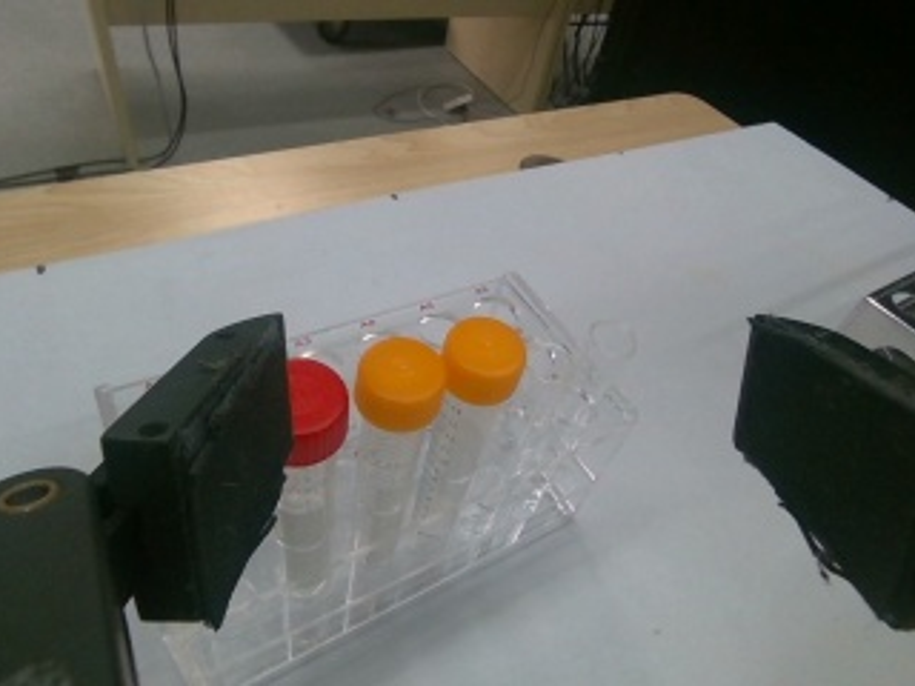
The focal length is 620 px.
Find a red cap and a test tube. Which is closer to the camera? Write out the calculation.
Red cap: pixel (318, 398), depth ≈ 12.6 cm
Test tube: pixel (484, 347), depth ≈ 15.2 cm
Depths: 12.6 < 15.2
Answer: red cap
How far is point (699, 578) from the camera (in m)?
0.252
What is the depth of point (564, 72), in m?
1.892
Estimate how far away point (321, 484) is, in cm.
14.0
